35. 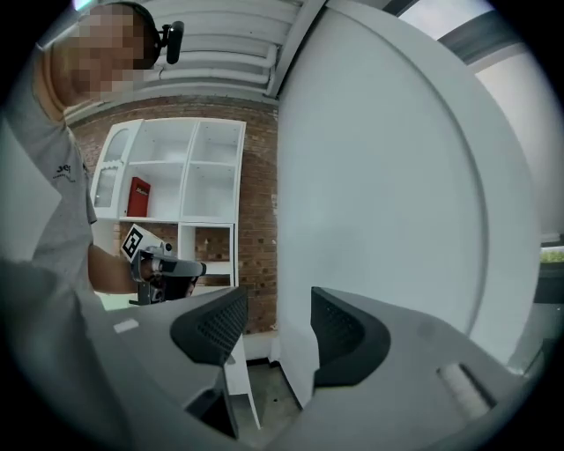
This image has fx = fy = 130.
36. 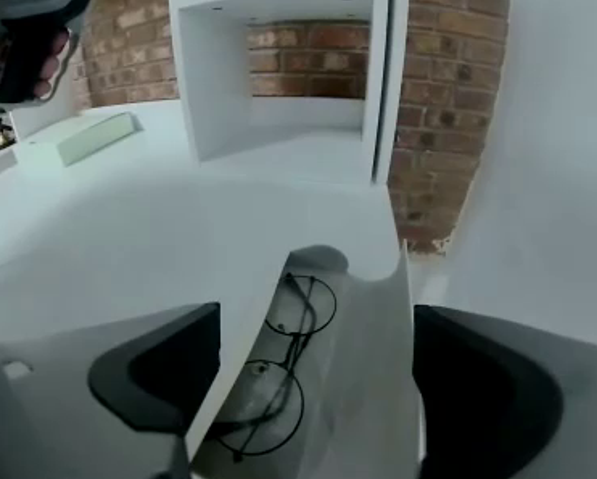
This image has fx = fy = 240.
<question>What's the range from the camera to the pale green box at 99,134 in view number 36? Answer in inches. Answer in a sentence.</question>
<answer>The estimated depth of the pale green box at 99,134 in view number 36 from the camera is 19 in.</answer>
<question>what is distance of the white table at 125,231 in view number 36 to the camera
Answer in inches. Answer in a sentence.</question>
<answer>The white table at 125,231 in view number 36 sits 10 in from the camera.</answer>
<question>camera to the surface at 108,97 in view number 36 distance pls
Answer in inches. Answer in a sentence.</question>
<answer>In camera coordinates, the surface at 108,97 in view number 36 has a depth of 25 in.</answer>
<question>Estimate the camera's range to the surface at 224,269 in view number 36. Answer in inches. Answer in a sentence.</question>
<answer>Seen from the camera, the surface at 224,269 in view number 36 lies at a depth of 9 in.</answer>
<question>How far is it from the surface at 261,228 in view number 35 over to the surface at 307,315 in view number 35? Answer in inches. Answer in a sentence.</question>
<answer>The 3D distance between the surface at 261,228 in view number 35 and the surface at 307,315 in view number 35 comes to 27 in.</answer>
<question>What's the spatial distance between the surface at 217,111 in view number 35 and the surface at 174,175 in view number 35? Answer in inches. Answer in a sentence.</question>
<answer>The estimated distance from the surface at 174,175 in view number 35 to the surface at 217,111 in view number 35 is 30 in.</answer>
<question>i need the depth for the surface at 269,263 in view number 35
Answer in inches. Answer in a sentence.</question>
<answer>Relative to the camera, the surface at 269,263 in view number 35 sits at a depth of 40 in.</answer>
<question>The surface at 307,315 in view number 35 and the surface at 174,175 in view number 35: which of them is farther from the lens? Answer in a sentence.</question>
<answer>Out of the surface at 307,315 in view number 35 and the surface at 174,175 in view number 35, the one further from the camera is the surface at 174,175 in view number 35.</answer>
